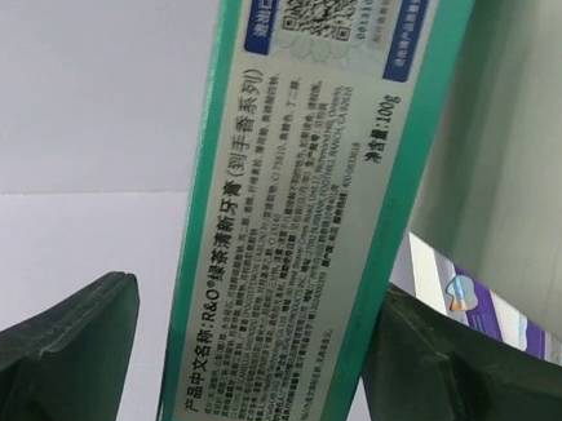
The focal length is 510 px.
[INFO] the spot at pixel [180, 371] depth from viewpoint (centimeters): 11.2
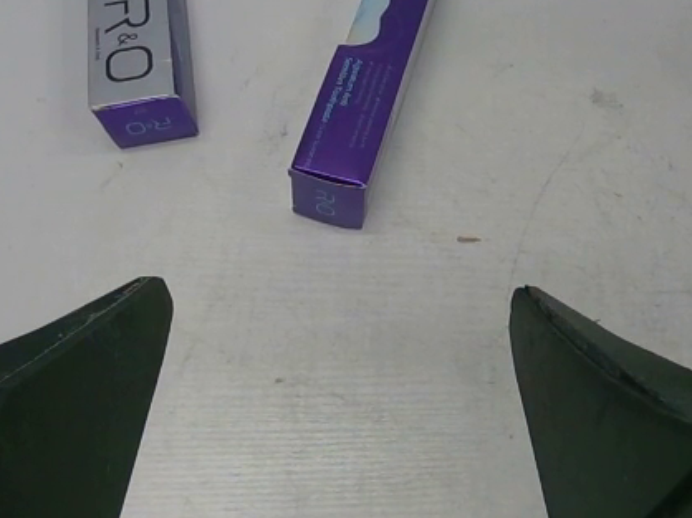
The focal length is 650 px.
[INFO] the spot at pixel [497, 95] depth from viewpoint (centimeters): 38.8
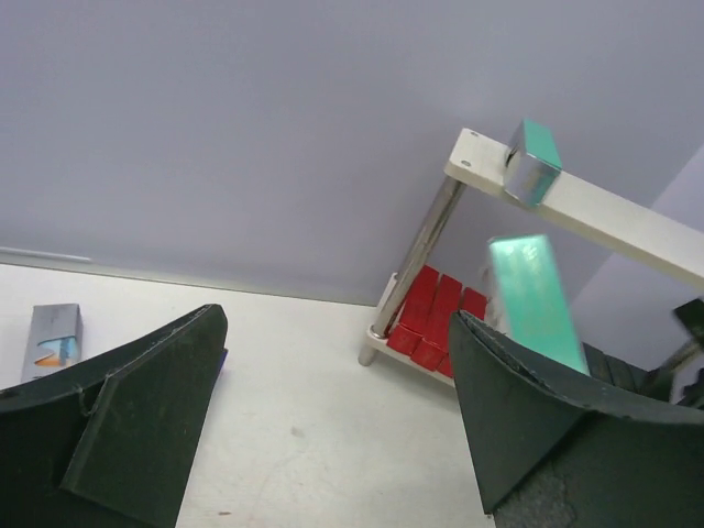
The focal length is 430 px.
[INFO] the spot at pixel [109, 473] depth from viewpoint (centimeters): 8.1
